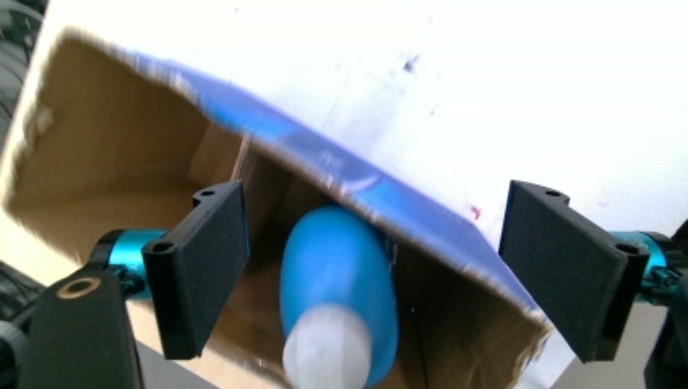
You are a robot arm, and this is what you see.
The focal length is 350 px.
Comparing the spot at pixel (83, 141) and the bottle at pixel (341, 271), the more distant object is the spot at pixel (83, 141).
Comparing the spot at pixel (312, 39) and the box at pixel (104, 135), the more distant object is the spot at pixel (312, 39).
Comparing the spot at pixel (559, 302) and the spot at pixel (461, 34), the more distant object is the spot at pixel (461, 34).
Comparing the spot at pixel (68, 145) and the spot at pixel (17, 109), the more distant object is the spot at pixel (17, 109).
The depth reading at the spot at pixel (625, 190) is 29 cm.
